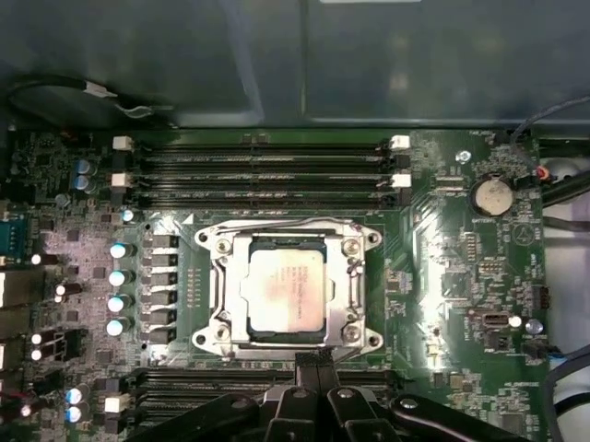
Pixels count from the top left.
Say whether the spot at 351,293 is located less than 3 in from the camera that shot this. Yes or no?
Answer:
No.
Tell me how far into the scene the surface at 156,240 sits, measured from the camera. Roughly is fine.
Answer:
Around 8 in.
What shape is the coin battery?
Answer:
The coin battery is round.
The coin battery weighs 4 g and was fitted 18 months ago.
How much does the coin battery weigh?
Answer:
The coin battery weighs 4 g.
Depth estimate for the coin battery at 489,194, please. Roughly is fine.
Answer:
Around 8 in.
Given 4 in, is the spot at 286,225 nearer the camera than that? Yes or no?
Answer:
No.
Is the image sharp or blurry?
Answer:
Blurry
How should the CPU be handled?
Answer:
Gently, by its edges
